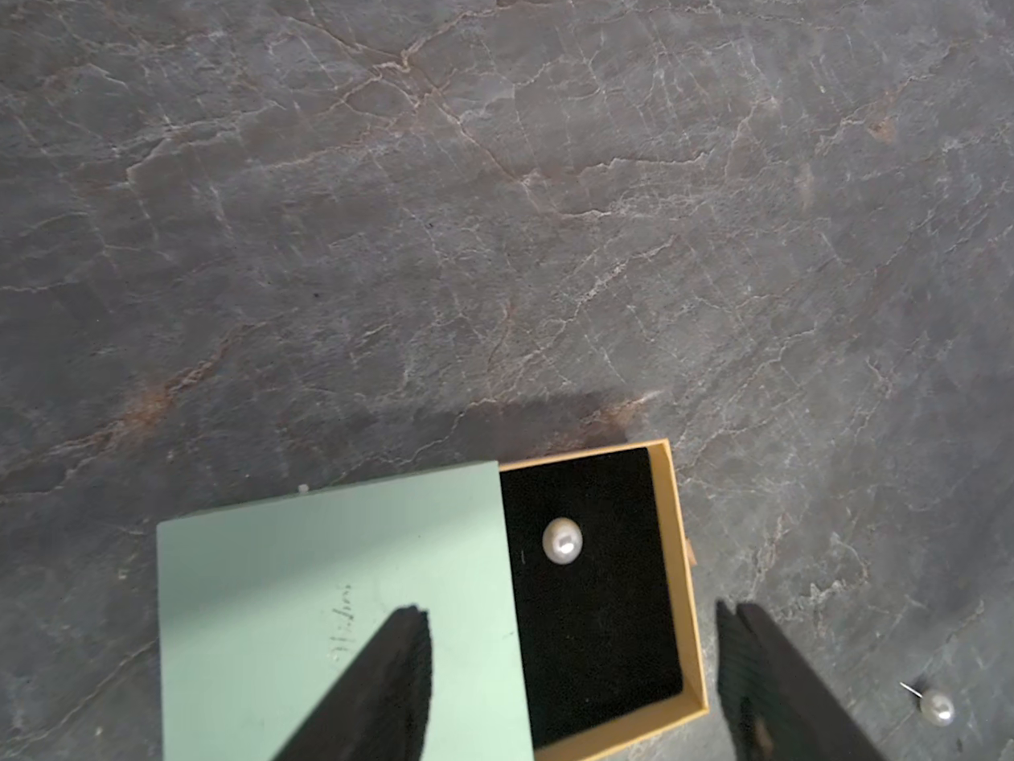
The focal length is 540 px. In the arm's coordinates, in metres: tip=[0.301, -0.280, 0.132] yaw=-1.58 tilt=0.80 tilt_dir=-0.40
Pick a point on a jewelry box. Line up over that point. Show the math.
Jewelry box: pixel (331, 609)
Spot straight below the gripper: (474, 573)
Gap right in the image ≈ -0.039 m
Gap up in the image ≈ -0.006 m
Image right, in the arm's axes = (cos(yaw), sin(yaw)) = (cos(-1.58), sin(-1.58)) = (-0.009, -1.000)
Image up, in the arm's axes = (-sin(yaw), cos(yaw)) = (1.000, -0.009)
Move = gap right × image right + gap up × image up = -0.039 × (-0.009, -1.000) + (-0.006) × (1.000, -0.009) = (-0.006, 0.039) m
New position = tip + move = (0.301, -0.280) + (-0.006, 0.039) = (0.295, -0.241) m
Length of the move = √((-0.006)² + 0.039²) = 0.039 m
Lined up already (within 0.02 m)? 0.039 ≥ 0.02, so no
